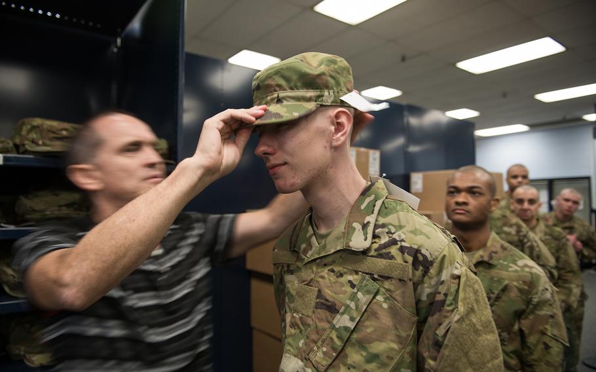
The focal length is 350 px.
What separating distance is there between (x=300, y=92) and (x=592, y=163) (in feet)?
41.5

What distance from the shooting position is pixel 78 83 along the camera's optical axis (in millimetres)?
2119

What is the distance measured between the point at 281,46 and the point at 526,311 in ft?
15.2

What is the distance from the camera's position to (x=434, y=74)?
641 centimetres

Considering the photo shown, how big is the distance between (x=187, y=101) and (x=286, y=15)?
2.60 meters

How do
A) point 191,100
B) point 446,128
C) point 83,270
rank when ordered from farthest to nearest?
point 446,128 → point 191,100 → point 83,270

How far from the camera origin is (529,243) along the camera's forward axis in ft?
8.55

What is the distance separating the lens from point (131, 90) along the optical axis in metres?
2.09

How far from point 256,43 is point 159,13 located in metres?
3.54

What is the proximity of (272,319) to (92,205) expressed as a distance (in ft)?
4.55

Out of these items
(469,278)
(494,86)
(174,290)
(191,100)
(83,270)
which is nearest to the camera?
(83,270)

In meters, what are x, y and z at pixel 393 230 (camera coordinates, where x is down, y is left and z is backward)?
(0.13, -0.27, -1.00)

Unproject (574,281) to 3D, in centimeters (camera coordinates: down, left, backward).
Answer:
(90, -262, -335)

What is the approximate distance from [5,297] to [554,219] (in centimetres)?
589

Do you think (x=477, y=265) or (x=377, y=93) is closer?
(x=477, y=265)

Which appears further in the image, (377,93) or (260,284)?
(377,93)

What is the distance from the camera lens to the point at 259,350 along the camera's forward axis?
92.9 inches

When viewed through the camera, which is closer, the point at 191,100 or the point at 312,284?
the point at 312,284

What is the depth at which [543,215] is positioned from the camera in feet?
15.8

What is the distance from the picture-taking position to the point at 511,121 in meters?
10.3

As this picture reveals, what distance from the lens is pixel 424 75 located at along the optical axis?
21.2 feet

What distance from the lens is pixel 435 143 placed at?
3932 mm

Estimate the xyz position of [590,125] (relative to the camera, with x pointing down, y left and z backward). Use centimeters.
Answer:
(-178, -857, -1037)
